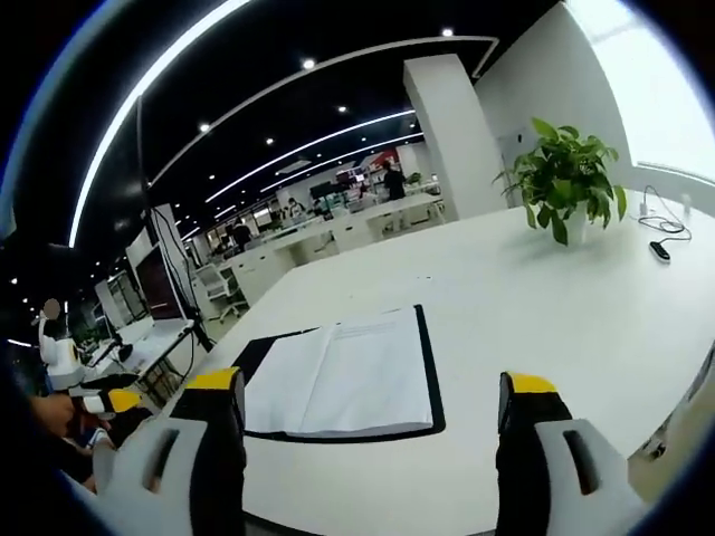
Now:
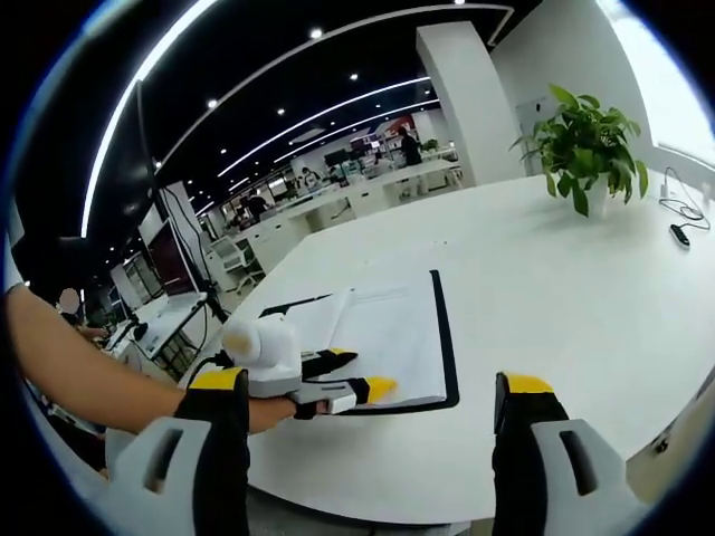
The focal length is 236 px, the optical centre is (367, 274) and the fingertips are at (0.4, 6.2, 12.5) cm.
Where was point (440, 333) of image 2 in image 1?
[425, 364]
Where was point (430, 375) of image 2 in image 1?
[417, 404]
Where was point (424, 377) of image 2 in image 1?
[411, 406]
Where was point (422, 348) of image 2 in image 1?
[408, 379]
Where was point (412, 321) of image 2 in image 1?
[397, 353]
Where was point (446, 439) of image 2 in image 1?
[435, 461]
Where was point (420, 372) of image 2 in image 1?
[407, 401]
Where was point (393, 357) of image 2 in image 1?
[380, 388]
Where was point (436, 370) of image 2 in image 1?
[422, 398]
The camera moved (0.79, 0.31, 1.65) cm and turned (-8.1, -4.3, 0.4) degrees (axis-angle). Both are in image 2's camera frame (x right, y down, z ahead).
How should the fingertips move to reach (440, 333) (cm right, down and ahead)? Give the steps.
Match in image 1: (425, 364)
Lens distortion: small
Without the rotation = (425, 364) rotated by (8.1, 4.3, -0.4) degrees = (442, 329)
Parallax in y = 329 − 333 = -4 px, too small to triangulate
Depth by eye ≈ 33.7 cm
Right of the camera ≈ 11.1 cm
Down from the camera ≈ 9.0 cm
From the fingertips = (right, down, depth) − fingertips = (11.1, 9.0, 33.7) − (0.4, 6.2, 12.5) = (10.7, 2.8, 21.2) cm
Between the fingers? no
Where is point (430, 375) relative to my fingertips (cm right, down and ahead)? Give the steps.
Match in image 1: (417, 404)
Lens distortion: too large to triangulate
Depth by eye ≈ 26.5 cm
Right of the camera ≈ 7.8 cm
Down from the camera ≈ 12.6 cm
From the fingertips = (right, down, depth) − fingertips = (7.8, 12.6, 26.5) − (0.4, 6.2, 12.5) = (7.4, 6.4, 14.0) cm
Between the fingers? no
